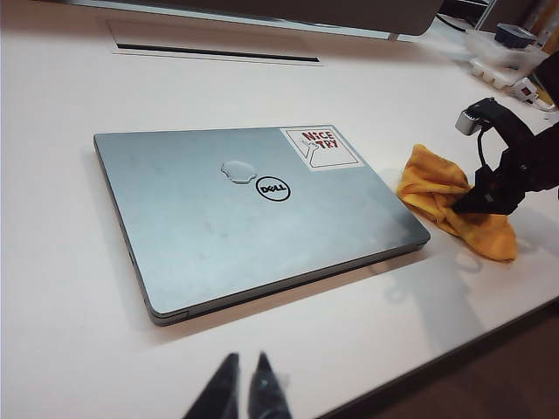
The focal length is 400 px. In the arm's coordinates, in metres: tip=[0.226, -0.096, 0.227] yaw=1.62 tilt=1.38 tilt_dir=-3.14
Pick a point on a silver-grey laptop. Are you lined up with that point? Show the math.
Silver-grey laptop: pixel (236, 216)
Spot straight below the gripper: below the image
Gap right in the image ≈ 0.001 m
Gap up in the image ≈ 0.249 m
Image right, in the arm's axes = (cos(yaw), sin(yaw)) = (cos(1.62), sin(1.62)) = (-0.049, 0.999)
Image up, in the arm's axes = (-sin(yaw), cos(yaw)) = (-0.999, -0.049)
Move = gap right × image right + gap up × image up = 0.001 × (-0.049, 0.999) + 0.249 × (-0.999, -0.049) = (-0.249, -0.011) m
Target = tip + move = (0.226, -0.096) + (-0.249, -0.011) = (-0.023, -0.107) m
Length of the move = √((-0.249)² + (-0.011)²) = 0.249 m
Lined up (within 0.02 m)? 0.249 ≥ 0.02, so no
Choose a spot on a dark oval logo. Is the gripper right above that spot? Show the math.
Dark oval logo: pixel (272, 188)
Spot straight below the gripper: below the image
Gap right in the image ≈ 0.036 m
Gap up in the image ≈ 0.307 m
Image right, in the arm's axes = (cos(yaw), sin(yaw)) = (cos(1.62), sin(1.62)) = (-0.049, 0.999)
Image up, in the arm's axes = (-sin(yaw), cos(yaw)) = (-0.999, -0.049)
Move = gap right × image right + gap up × image up = 0.036 × (-0.049, 0.999) + 0.307 × (-0.999, -0.049) = (-0.308, 0.021) m
Target = tip + move = (0.226, -0.096) + (-0.308, 0.021) = (-0.082, -0.075) m
Length of the move = √((-0.308)² + 0.021²) = 0.309 m
Lined up (within 0.02 m)? 0.309 ≥ 0.02, so no
